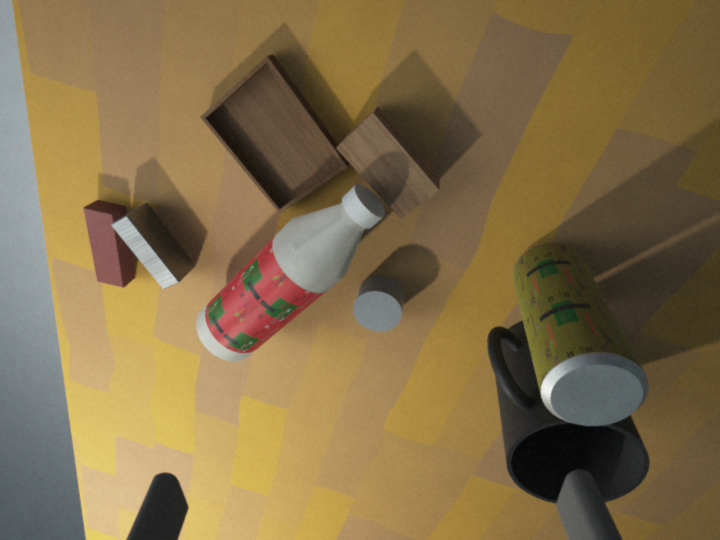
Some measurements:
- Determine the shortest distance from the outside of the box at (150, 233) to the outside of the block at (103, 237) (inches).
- 0.2 inches.
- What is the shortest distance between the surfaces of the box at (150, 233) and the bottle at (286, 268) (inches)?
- 1.2 inches.
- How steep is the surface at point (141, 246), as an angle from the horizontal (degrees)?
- 0 degrees.
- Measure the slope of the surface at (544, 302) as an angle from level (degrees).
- 90 degrees.
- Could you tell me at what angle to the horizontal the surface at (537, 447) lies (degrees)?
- 90 degrees.
